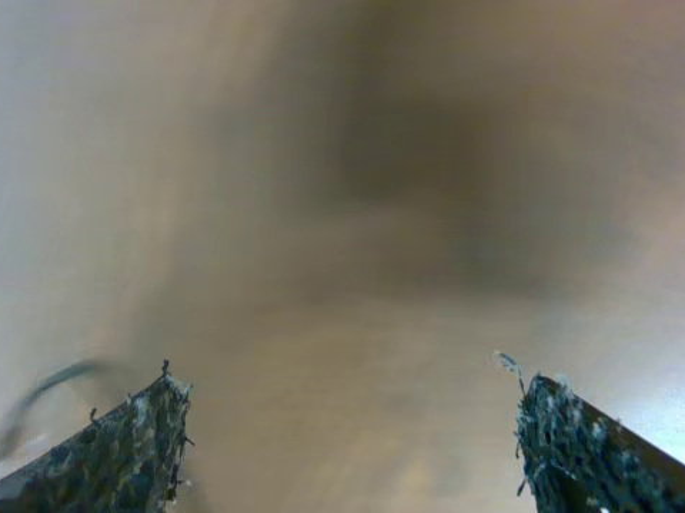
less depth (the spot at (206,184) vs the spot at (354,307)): spot at (354,307)
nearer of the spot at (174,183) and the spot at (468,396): spot at (468,396)
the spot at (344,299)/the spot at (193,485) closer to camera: spot at (344,299)
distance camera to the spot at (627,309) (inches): 6.1
